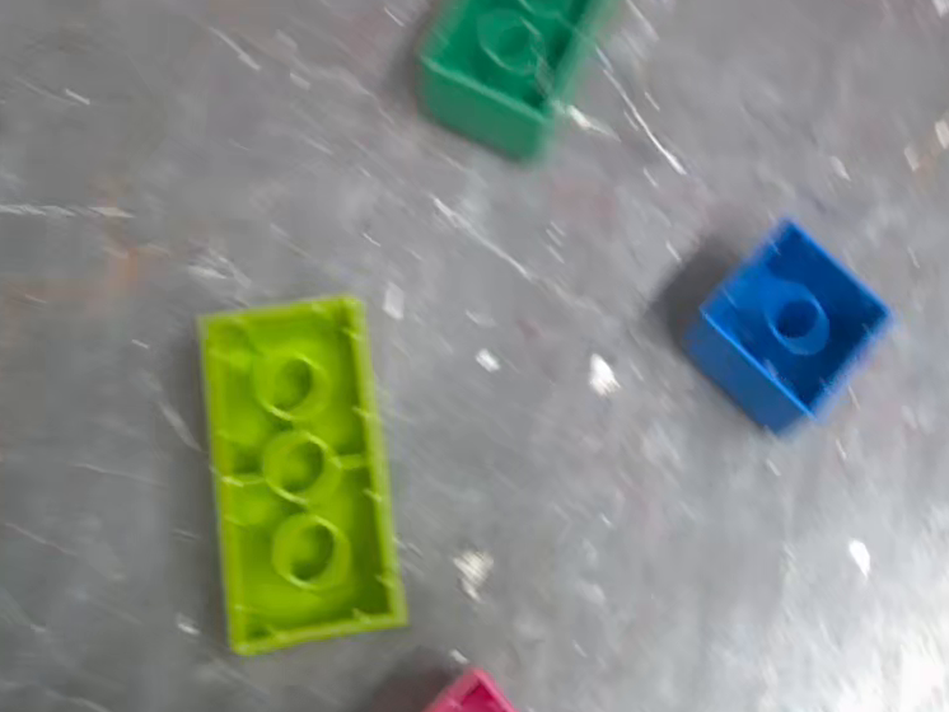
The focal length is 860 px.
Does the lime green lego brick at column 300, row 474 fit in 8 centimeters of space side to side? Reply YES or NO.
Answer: YES
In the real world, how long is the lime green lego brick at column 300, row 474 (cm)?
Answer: 6.3
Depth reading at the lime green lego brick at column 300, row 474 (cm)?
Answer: 17.2
